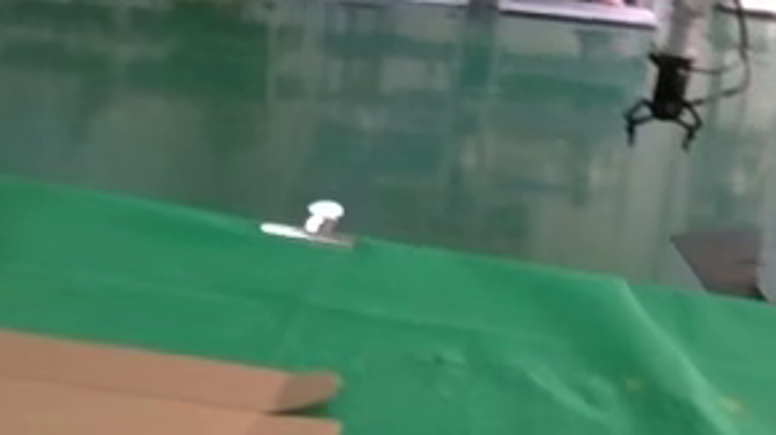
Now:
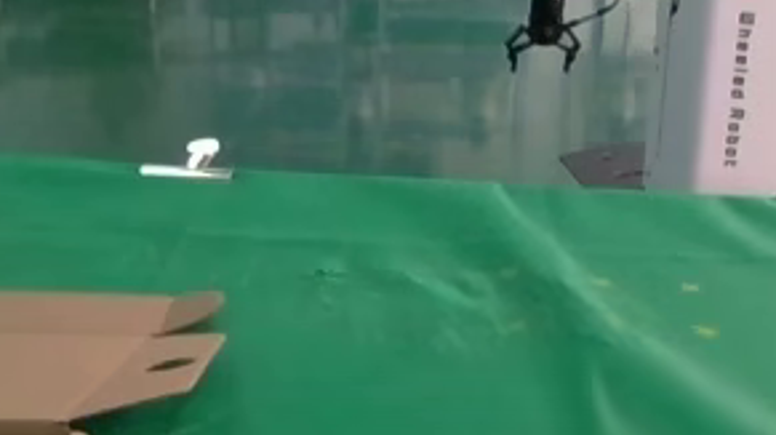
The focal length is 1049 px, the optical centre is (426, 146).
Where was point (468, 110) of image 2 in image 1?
[572, 171]
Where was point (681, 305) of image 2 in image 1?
out of view
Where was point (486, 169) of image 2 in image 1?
[591, 236]
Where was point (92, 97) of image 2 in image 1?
[206, 124]
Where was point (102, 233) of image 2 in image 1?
[222, 293]
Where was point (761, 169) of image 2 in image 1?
out of view
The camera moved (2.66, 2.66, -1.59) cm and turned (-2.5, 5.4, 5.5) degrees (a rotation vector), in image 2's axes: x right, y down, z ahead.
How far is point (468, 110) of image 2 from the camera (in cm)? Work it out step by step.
Match in image 1: (572, 171)
Lens distortion: small
Corrected for the turn = (572, 171) rotated by (2.5, -5.4, -5.5) degrees = (472, 116)
Disparity in y = 116 - 110 = 6 px, too small to triangulate
Depth by eye: about 343.6 cm
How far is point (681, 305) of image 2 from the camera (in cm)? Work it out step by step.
Match in image 1: out of view, so can't triangulate
Depth by eye: about 64.9 cm
